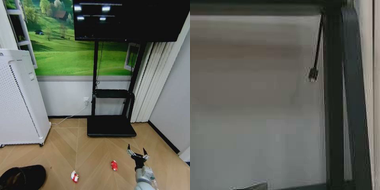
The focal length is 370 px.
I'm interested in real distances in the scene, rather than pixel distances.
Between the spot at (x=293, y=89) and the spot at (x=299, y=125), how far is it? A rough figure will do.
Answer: Roughly 11 centimetres.
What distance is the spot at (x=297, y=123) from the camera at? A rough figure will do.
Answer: It's 106 centimetres away.
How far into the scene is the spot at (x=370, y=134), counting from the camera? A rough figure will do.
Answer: 96 centimetres, roughly.
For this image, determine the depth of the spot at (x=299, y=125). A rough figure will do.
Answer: 107 centimetres from the camera.
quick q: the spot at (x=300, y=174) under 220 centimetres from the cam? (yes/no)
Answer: yes
